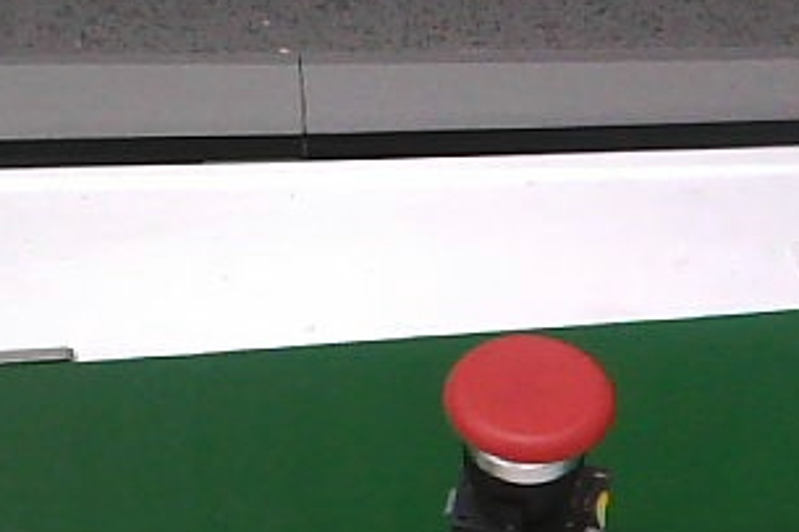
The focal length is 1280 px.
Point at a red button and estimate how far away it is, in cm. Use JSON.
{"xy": [530, 399], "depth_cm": 29.3}
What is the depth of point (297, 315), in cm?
51.6
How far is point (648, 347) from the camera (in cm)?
41.3
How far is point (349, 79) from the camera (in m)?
0.574
